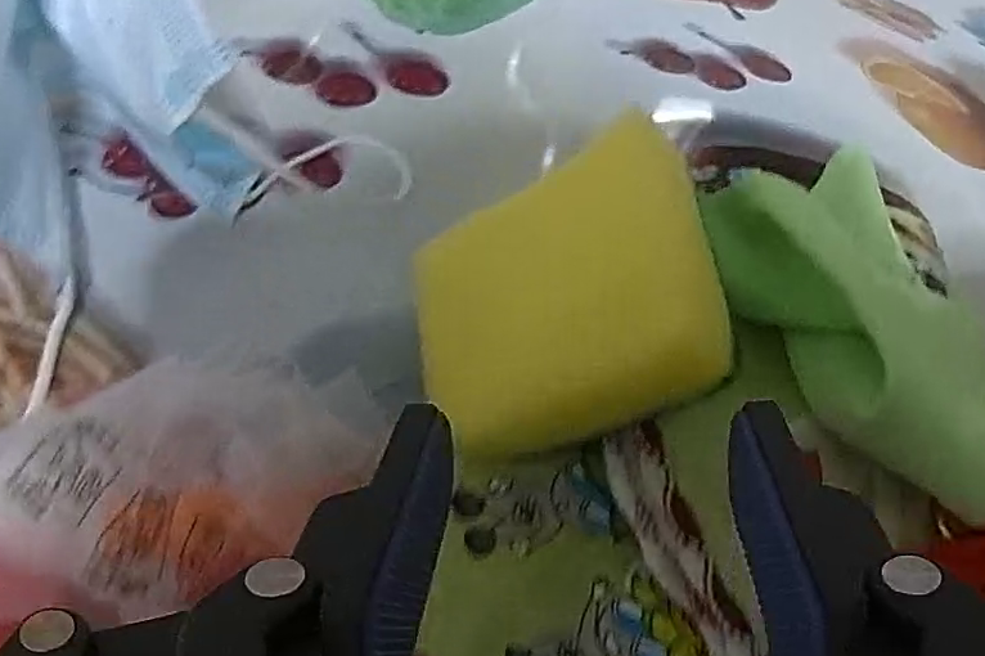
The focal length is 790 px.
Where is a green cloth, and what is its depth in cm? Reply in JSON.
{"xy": [891, 364], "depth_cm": 13.2}
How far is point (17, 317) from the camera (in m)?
0.151
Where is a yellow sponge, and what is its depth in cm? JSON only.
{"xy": [570, 311], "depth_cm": 13.7}
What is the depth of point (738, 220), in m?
0.161
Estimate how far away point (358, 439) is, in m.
0.136
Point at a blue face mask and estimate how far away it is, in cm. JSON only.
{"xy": [70, 16], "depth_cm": 16.0}
